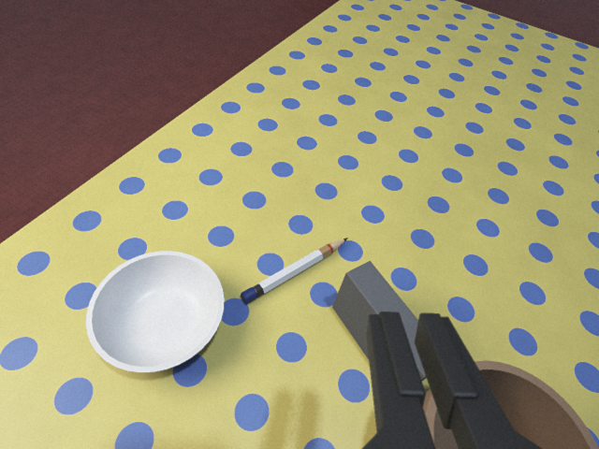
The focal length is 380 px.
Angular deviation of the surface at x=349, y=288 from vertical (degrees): 0
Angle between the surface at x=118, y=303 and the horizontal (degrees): 50
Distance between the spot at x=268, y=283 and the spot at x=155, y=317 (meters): 0.077
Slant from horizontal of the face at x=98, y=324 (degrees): 65
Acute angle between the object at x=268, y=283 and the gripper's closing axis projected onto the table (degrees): 39
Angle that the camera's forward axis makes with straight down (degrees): 38
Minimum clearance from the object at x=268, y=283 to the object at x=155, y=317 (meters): 0.019
